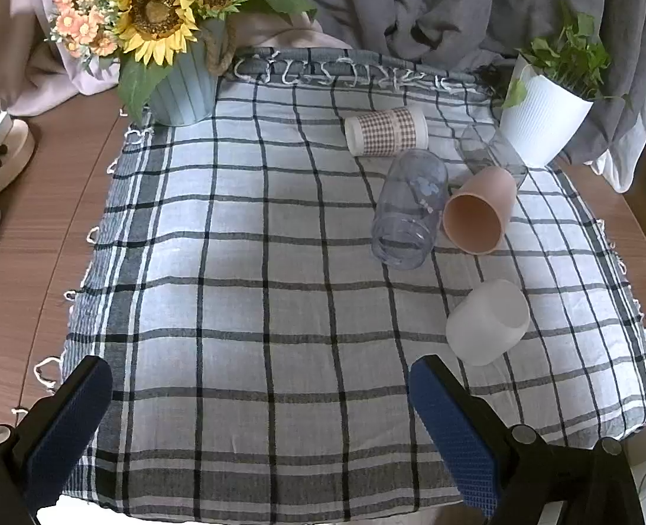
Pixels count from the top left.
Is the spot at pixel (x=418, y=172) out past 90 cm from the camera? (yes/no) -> no
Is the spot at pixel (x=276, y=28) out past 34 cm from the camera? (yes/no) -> yes
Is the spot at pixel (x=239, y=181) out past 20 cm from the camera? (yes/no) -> yes
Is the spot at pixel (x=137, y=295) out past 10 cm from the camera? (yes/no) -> yes
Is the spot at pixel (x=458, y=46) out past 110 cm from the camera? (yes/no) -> no
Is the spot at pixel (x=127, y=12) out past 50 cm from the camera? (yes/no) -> no
